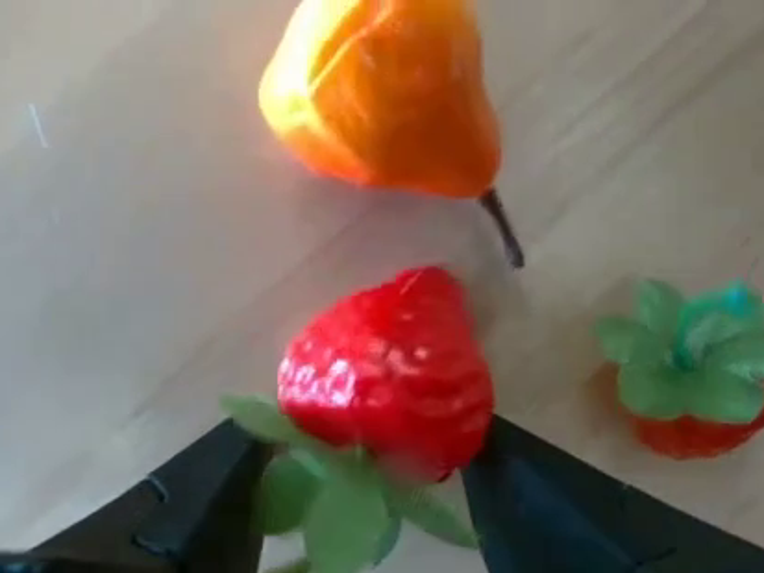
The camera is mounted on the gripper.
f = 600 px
If the picture were rotated 90 degrees clockwise, would the toy strawberry near (700,352) appear above or below the red strawberry near (383,370)? Answer: Below.
With the camera looking straight north, which compass direction, east or west, leads from the toy strawberry near (700,352) toward the red strawberry near (383,370)? Answer: West.
